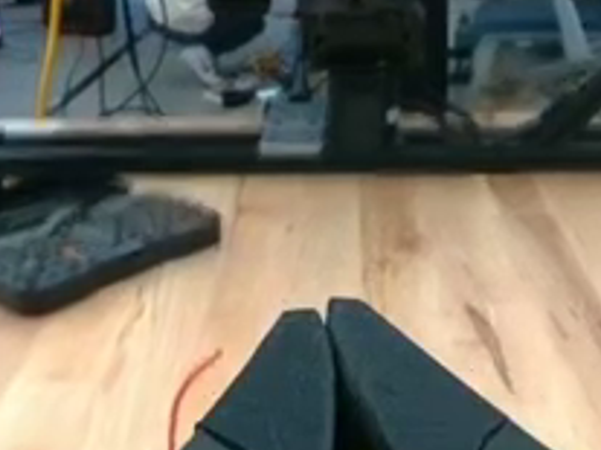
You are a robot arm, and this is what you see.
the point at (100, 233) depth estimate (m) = 0.61
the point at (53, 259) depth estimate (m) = 0.58
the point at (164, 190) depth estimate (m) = 0.74
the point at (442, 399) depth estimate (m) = 0.08
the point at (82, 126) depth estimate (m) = 0.87
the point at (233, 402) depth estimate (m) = 0.08
